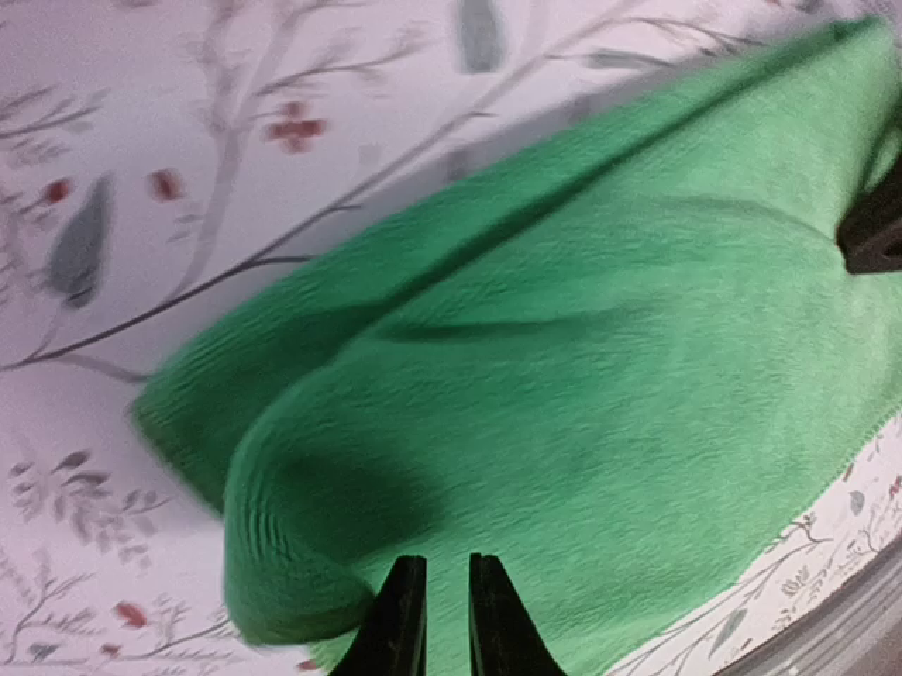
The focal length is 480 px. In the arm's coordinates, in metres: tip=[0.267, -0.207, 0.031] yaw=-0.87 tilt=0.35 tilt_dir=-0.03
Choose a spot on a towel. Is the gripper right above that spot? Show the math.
Towel: at (594, 366)
Going straight down, the gripper lands at: (434, 537)
Gap right in the picture ≈ 0.038 m
Gap up in the picture ≈ 0.041 m
Picture right, in the arm's axes = (cos(yaw), sin(yaw)) = (cos(-0.87), sin(-0.87)) = (0.645, -0.764)
Picture up, in the arm's axes = (-sin(yaw), cos(yaw)) = (0.764, 0.645)
Move = gap right · picture right + gap up · picture up = 0.038 · (0.645, -0.764) + 0.041 · (0.764, 0.645) = (0.056, -0.003) m
Goal = tip + move = (0.267, -0.207) + (0.056, -0.003) = (0.323, -0.210) m
Length of the move = √(0.056² + (-0.003)²) = 0.056 m
Lined up (within 0.02 m)? 0.056 ≥ 0.02, so no
